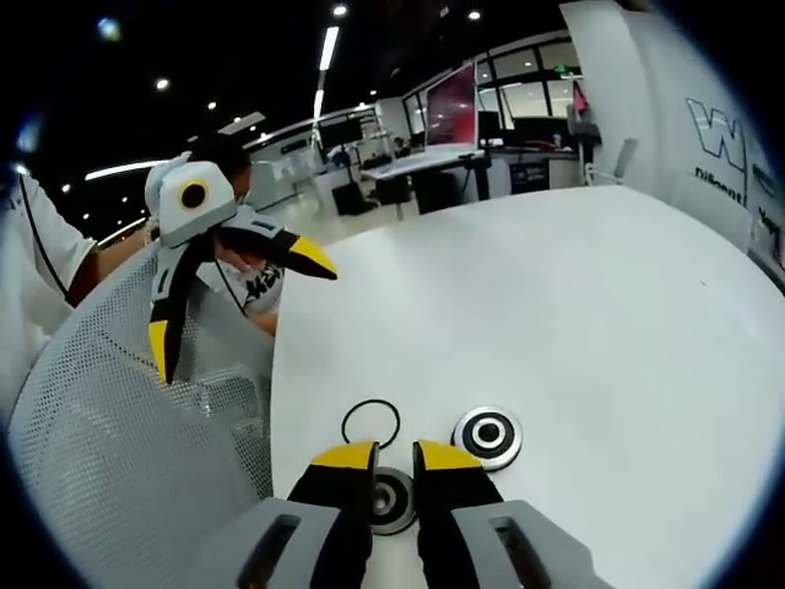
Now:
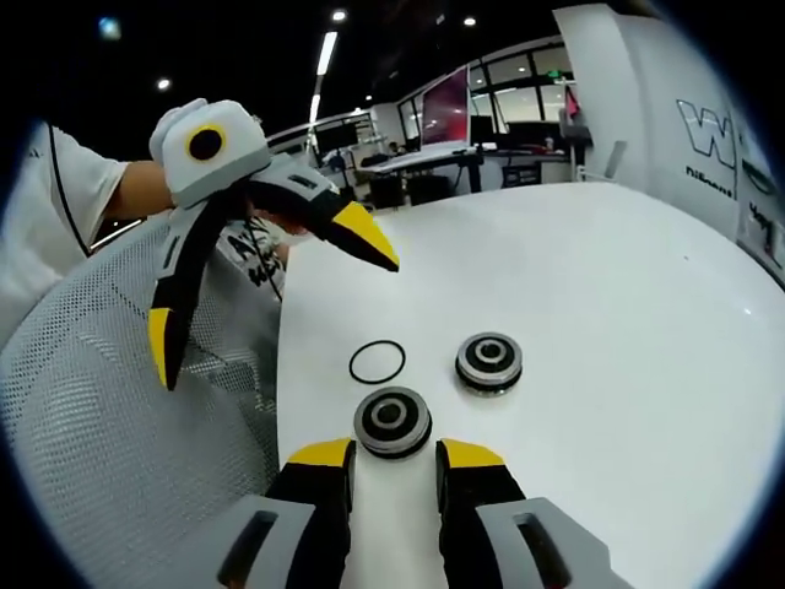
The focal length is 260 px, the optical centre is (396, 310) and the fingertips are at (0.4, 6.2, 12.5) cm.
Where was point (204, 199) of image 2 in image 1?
[187, 241]
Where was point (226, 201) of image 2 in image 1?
[201, 244]
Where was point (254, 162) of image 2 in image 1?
[226, 211]
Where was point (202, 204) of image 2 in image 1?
[185, 245]
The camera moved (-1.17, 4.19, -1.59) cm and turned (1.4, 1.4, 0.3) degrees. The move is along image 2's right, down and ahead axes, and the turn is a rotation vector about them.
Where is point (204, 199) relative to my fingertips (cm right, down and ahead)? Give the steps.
In image 1: (187, 241)
Lens distortion: too large to triangulate
Depth ≈ 13.7 cm
Right of the camera ≈ -13.9 cm
Down from the camera ≈ -8.0 cm
From the fingertips = (right, down, depth) − fingertips = (-13.9, -8.0, 13.7) − (0.4, 6.2, 12.5) = (-14.3, -14.2, 1.2) cm
Between the fingers? no
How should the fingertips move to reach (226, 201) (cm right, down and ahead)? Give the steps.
In image 1: (201, 244)
Lens distortion: too large to triangulate
Depth ≈ 15.5 cm
Right of the camera ≈ -13.0 cm
Down from the camera ≈ -8.3 cm
From the fingertips = (right, down, depth) − fingertips = (-13.0, -8.3, 15.5) − (0.4, 6.2, 12.5) = (-13.4, -14.5, 3.0) cm
Between the fingers? no
